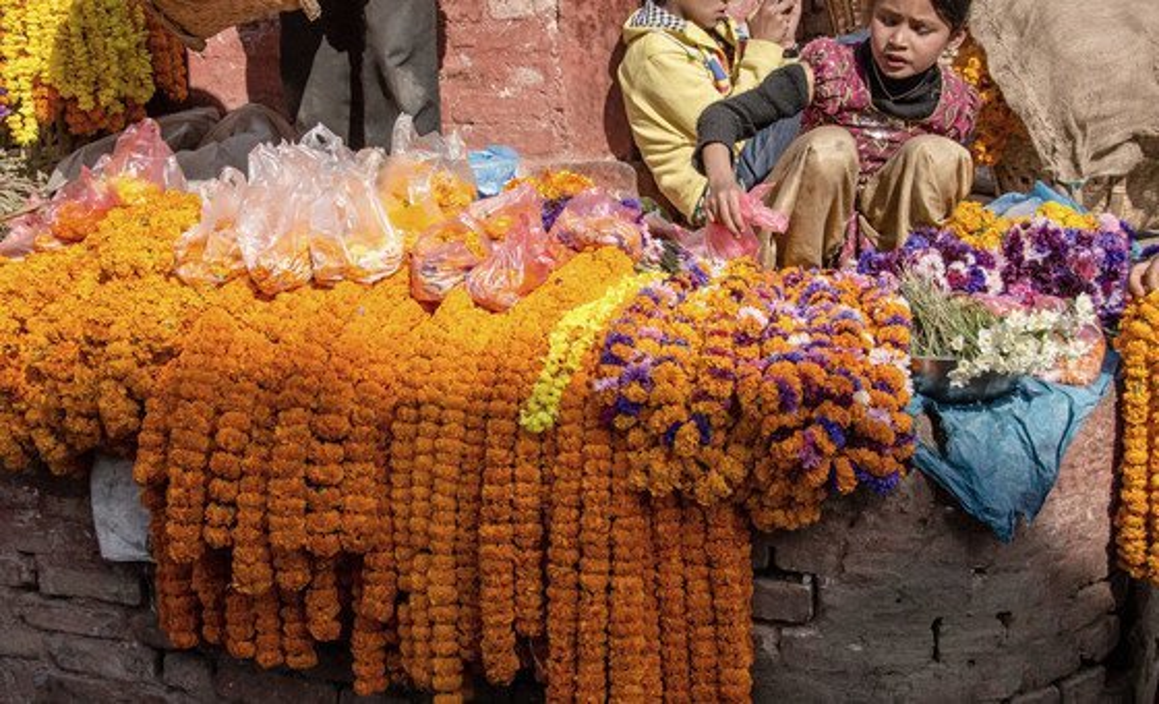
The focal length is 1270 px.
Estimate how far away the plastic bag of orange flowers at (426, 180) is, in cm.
377.5
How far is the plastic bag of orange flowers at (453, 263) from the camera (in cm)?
338.1
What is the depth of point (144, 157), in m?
4.059
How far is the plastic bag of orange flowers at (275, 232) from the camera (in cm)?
345.3
